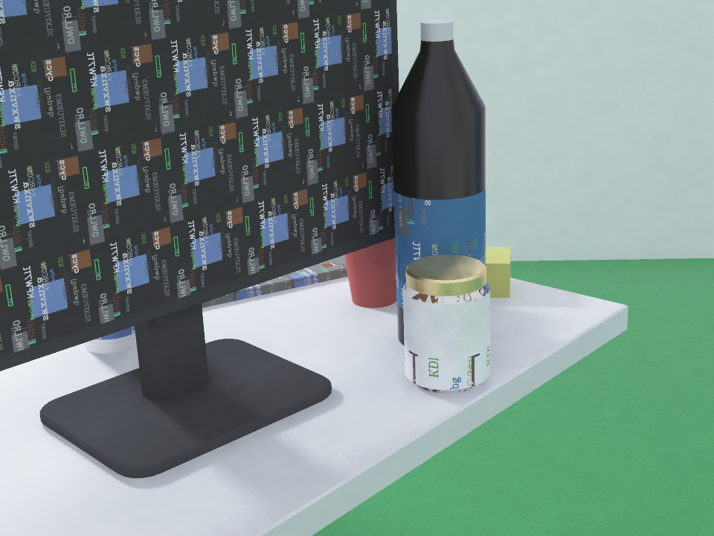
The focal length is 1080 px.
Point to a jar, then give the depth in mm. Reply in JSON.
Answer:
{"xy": [446, 323], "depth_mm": 941}

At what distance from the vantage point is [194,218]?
922mm

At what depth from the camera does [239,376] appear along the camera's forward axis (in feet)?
3.27

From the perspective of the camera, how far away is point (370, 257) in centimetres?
114.4

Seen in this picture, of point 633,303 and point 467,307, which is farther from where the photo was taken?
point 633,303

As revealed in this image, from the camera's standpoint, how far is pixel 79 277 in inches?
33.78

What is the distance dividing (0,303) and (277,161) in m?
0.28

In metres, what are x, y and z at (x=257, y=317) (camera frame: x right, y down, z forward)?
(-0.106, 0.053, 1.159)

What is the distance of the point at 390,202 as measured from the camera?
108.4cm

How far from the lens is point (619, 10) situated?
368.6 centimetres

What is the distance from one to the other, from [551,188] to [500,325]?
2875 mm

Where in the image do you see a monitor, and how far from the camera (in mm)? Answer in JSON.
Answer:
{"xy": [182, 197], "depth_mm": 909}

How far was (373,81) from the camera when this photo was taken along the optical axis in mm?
1031

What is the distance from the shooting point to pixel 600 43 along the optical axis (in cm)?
372.7

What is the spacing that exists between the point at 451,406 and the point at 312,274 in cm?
35.1

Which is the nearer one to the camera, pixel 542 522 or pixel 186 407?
pixel 186 407

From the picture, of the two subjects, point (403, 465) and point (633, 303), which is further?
point (633, 303)

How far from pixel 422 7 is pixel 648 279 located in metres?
1.22

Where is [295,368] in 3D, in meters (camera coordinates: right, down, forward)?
(-0.057, 0.093, 1.010)
